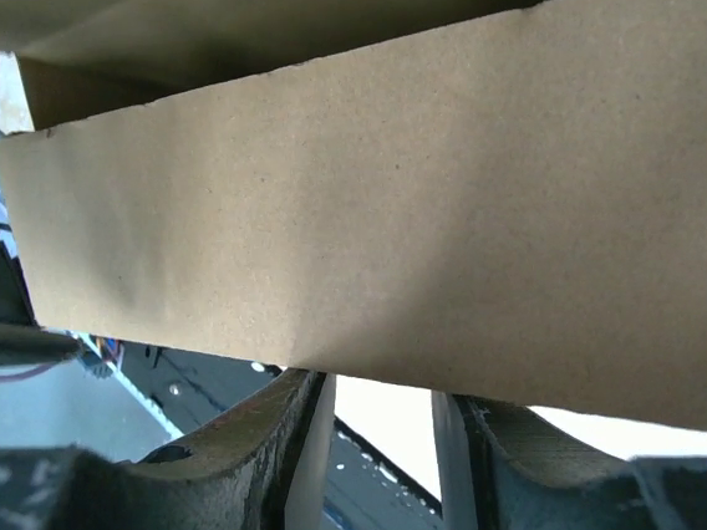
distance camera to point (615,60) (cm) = 7
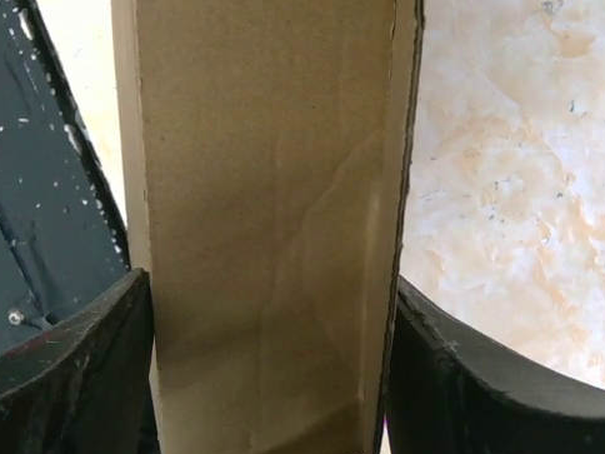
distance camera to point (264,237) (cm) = 13
